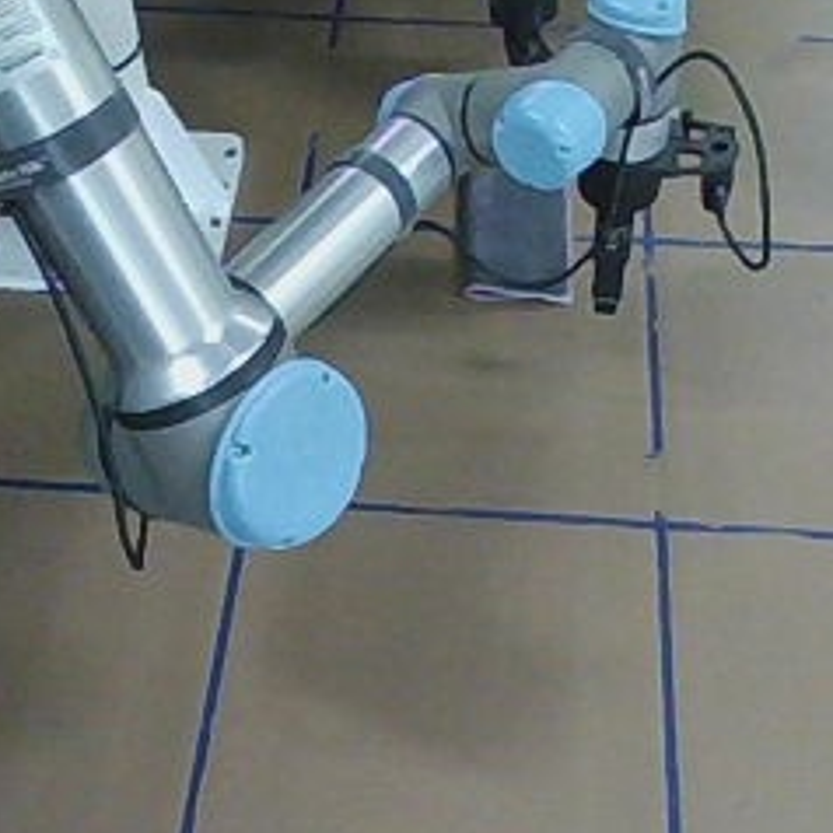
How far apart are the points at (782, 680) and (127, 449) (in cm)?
62.7
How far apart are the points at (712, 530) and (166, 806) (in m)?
0.565
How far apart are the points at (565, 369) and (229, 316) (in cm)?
65.8
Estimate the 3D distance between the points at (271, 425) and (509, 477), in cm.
55.7
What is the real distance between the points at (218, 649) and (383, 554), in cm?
17.9
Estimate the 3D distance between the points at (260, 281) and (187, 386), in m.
0.229
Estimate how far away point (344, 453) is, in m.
0.797
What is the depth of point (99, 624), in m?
1.171
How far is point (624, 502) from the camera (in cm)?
125.7
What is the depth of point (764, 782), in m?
1.085
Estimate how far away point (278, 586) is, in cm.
119.7
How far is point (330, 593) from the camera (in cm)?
119.1
